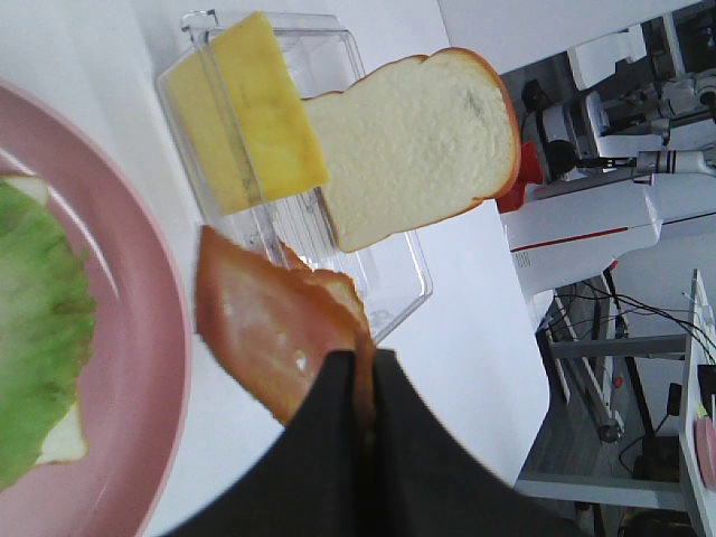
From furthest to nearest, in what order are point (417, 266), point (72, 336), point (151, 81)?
point (417, 266) > point (151, 81) > point (72, 336)

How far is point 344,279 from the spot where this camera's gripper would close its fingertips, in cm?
13.2

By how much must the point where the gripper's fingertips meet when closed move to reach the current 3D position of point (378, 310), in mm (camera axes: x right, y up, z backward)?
(16, -14, -262)

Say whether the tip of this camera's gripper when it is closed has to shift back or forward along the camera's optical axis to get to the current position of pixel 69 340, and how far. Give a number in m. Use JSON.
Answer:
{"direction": "forward", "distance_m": 0.086}

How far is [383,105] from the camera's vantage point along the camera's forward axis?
0.340 m

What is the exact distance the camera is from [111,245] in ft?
0.778

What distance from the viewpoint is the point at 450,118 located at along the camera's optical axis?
327 mm

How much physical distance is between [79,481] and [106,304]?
7.0cm

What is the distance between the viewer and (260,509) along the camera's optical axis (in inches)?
2.52

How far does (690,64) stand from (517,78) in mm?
870

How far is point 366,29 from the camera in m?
0.475

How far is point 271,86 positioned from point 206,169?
6.6 centimetres

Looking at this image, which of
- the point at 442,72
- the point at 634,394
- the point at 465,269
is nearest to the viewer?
the point at 442,72

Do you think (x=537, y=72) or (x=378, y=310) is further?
(x=537, y=72)

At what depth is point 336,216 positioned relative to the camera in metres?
0.371

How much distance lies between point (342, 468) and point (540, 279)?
1793 millimetres

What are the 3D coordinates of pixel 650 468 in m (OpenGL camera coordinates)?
(1.825, -1.390, -3.454)

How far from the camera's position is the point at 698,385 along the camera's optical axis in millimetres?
1717

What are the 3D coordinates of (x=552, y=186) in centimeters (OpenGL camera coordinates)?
(60.8, 17.9, -171.8)

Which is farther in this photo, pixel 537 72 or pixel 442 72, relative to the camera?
pixel 537 72

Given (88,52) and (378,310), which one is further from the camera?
(378,310)

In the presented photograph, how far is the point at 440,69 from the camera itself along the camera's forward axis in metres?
0.323

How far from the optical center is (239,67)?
0.254 meters

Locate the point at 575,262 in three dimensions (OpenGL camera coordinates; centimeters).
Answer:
(66.7, -5.6, -168.6)

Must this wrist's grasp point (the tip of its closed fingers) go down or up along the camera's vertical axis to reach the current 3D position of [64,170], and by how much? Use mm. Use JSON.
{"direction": "up", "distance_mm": 61}

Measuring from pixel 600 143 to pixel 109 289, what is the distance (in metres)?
2.789

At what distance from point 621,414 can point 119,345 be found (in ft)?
11.532
